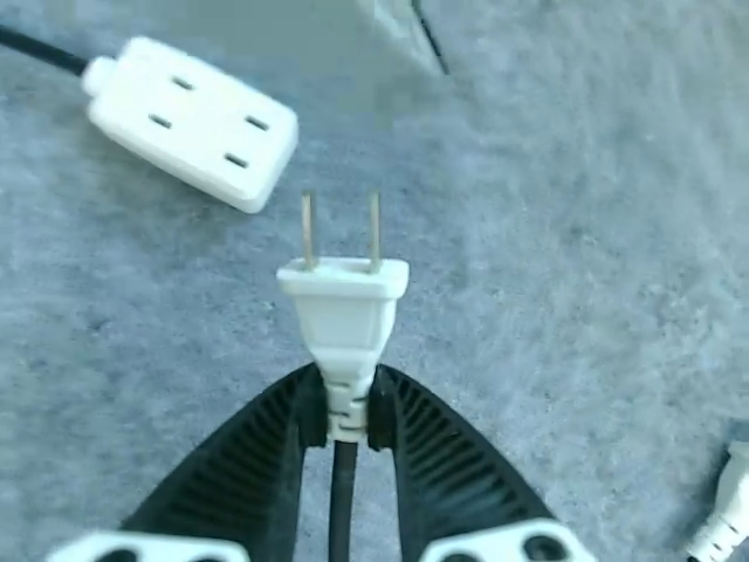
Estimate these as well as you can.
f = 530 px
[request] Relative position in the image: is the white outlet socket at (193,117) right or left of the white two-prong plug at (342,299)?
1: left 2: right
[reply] 1
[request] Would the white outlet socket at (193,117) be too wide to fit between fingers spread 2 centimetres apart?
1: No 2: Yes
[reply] 2
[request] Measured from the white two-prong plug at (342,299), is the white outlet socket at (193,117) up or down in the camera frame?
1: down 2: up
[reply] 2
